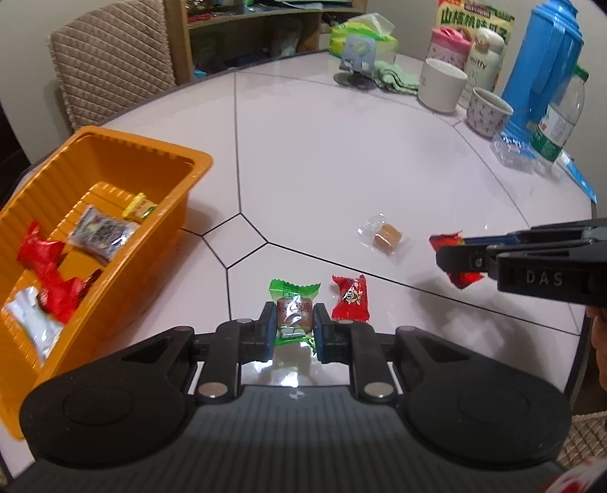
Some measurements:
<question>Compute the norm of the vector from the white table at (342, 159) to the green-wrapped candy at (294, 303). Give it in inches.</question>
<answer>9 in.</answer>
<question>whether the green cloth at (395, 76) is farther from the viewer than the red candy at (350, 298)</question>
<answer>Yep.</answer>
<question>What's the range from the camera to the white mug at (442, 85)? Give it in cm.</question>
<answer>40 cm.</answer>
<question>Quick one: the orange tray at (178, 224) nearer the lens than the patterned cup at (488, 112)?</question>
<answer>Yep.</answer>
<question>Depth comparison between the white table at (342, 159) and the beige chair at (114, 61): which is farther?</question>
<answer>The beige chair.</answer>
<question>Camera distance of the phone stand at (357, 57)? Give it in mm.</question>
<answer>429 mm.</answer>
